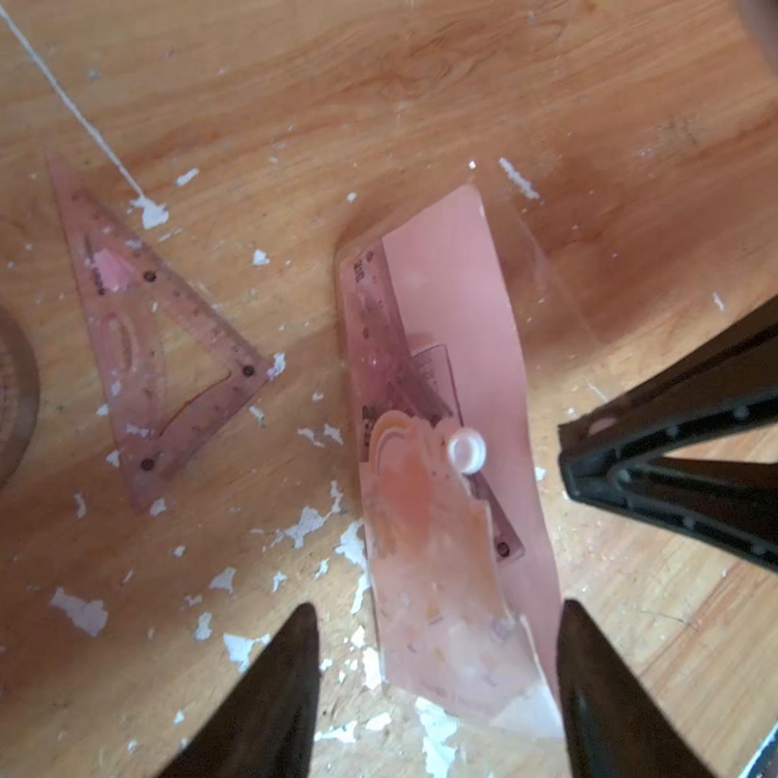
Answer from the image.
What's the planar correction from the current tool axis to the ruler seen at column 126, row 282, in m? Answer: 0.119 m to the left and 0.043 m up
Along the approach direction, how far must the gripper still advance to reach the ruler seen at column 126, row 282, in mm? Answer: 103 mm
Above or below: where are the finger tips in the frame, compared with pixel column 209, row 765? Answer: above
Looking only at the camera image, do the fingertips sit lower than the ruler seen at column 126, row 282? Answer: yes
